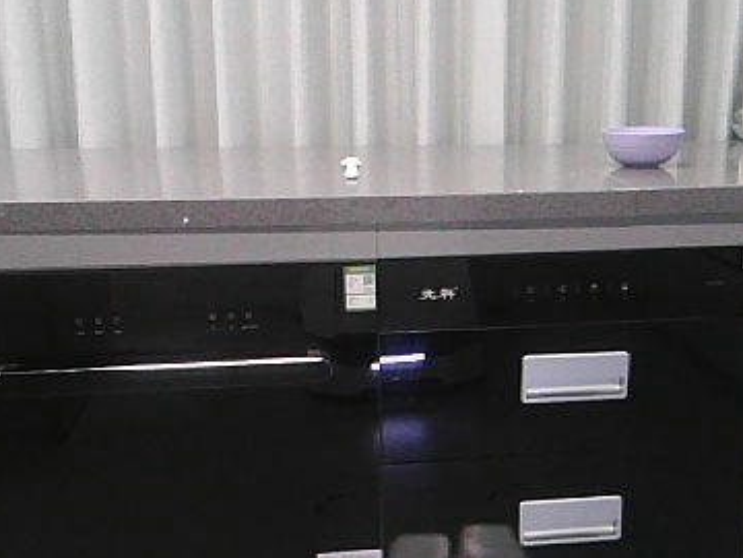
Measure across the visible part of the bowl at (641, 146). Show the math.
Physical span ~ 11.5 cm
Opposite edges: (605, 146), (680, 146)
Span in the image = 680 - 605 = 75 px
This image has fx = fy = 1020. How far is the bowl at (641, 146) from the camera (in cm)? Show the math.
Distance from the camera = focal length * physical span / span in the image = 1020 * 11.5 / 75 = 156.4 cm
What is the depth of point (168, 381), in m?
1.409
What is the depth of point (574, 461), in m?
1.552
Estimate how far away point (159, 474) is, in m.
1.448
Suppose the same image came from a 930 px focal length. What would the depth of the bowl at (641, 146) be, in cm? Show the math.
Distance from the camera = focal length * physical span / span in the image = 930 * 11.5 / 75 = 142.6 cm
